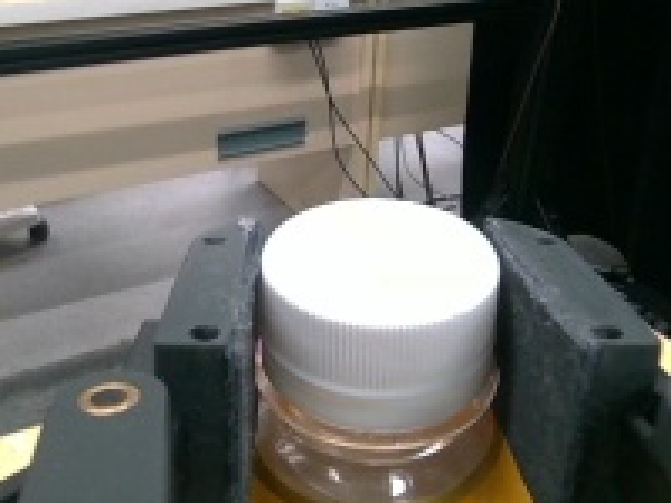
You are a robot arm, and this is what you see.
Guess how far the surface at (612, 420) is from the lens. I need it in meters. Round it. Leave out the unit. 0.07
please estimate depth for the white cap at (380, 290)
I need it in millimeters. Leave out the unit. 82
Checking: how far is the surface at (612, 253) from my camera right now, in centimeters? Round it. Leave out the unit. 172
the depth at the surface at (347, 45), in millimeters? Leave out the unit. 1601
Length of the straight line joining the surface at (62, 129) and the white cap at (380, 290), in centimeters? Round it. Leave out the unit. 141
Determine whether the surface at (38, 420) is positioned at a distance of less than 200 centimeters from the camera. yep
